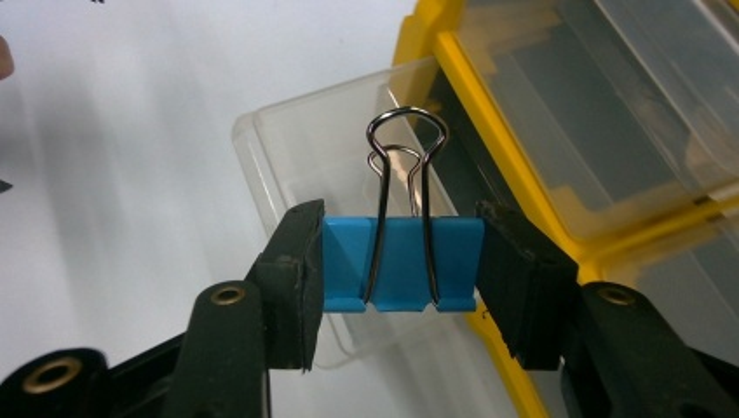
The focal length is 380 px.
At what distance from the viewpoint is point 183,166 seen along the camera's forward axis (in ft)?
0.884

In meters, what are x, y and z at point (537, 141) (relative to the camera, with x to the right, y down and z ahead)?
(0.067, -0.027, 0.151)

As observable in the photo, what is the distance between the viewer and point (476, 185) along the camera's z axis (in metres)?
0.259

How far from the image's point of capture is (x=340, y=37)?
330 mm

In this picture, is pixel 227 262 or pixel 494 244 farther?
pixel 227 262

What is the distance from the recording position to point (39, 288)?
0.230 m

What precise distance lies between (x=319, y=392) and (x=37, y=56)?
325mm

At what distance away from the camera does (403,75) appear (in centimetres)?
19.5

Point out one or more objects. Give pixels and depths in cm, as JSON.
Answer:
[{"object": "blue clip", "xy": [401, 265], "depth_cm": 8.4}, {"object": "pulled-out drawer", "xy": [337, 148], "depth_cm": 24.0}]

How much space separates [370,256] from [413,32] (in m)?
0.146

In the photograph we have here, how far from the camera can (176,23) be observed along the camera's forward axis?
0.316 metres

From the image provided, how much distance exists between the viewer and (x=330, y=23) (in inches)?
13.18

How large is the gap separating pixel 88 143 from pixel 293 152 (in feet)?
0.540

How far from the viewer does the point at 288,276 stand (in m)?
0.067

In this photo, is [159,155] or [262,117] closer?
[262,117]

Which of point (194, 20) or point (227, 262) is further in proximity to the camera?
point (194, 20)

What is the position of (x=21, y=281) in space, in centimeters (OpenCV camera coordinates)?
(-21.2, 4.5, 23.0)

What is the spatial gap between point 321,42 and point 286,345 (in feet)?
1.009
